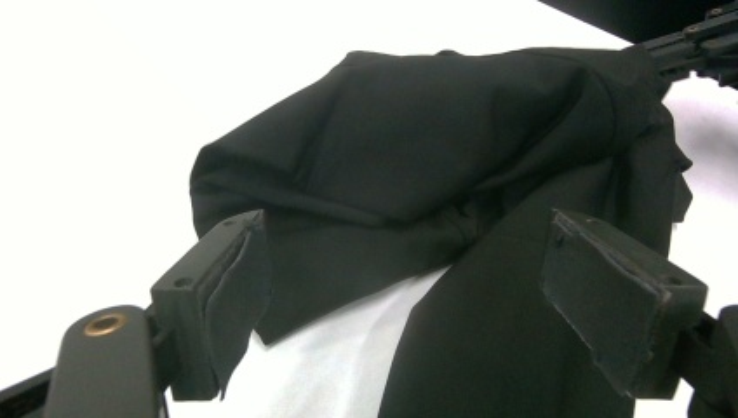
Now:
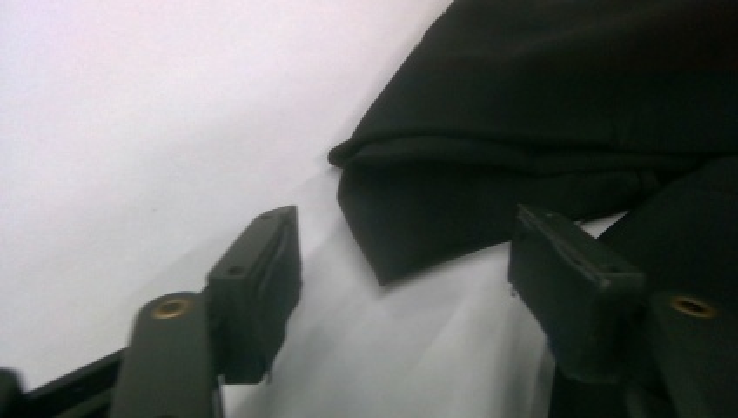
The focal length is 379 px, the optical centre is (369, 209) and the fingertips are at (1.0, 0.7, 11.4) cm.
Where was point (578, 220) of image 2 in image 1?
[413, 276]
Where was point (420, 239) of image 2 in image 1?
[299, 293]
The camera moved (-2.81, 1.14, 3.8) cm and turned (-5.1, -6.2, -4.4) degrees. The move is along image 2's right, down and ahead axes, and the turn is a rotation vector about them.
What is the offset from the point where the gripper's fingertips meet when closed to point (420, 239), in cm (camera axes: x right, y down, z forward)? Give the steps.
In image 1: (299, 293)
Lens distortion: small
With the camera's turn undone = (299, 293) rotated by (5.1, 6.2, 4.4) degrees = (337, 253)
Disparity in x = 337 - 420 = -83 px
Pixels from centre = 337 - 369 = -32 px
Depth = (focal length * move right - pixels from centre * move ahead) / disparity = (379 * (-2.81) - (-32) * 3.8) / (-83) = (-1064.99 - (-121.6)) / (-83) = -943.39 / (-83) = 11.4 cm
Right of the camera = (x - centre x) * depth / focal length = (420 - 369) * 11.4 / 379 = 1.5 cm
Down from the camera = (y - centre y) * depth / focal length = (239 - 209) * 11.4 / 379 = 0.9 cm
From the fingertips = (right, down, depth) - fingertips = (1.5, 0.9, 11.4) - (1.0, 0.7, 11.4) = (0.5, 0.2, 0.0) cm
Would the fingertips close on that exact spot? yes
